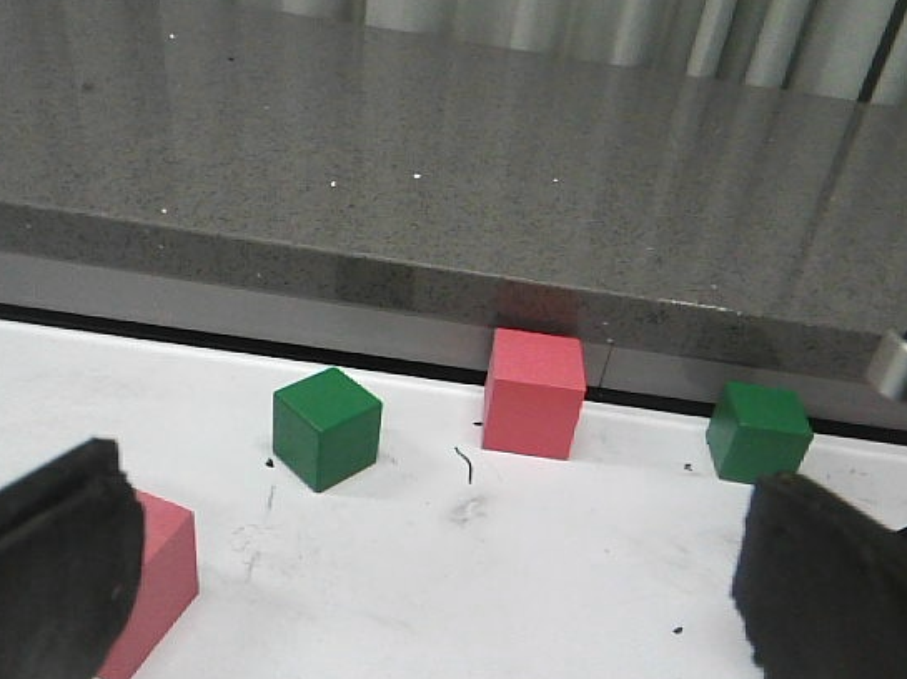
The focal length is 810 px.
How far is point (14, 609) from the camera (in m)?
0.072
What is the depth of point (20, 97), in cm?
69.4
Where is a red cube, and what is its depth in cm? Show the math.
Location: (536, 381)
Edges: (526, 452), (543, 335)
Size in the image = sqrt((543 - 526)^2 + (452 - 335)^2) = 118 px
Actual size ≈ 7.9 cm
Depth = focal length * actual size / size in the image = 810 * 7.9 / 118 = 54.2 cm
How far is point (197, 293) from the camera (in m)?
0.578
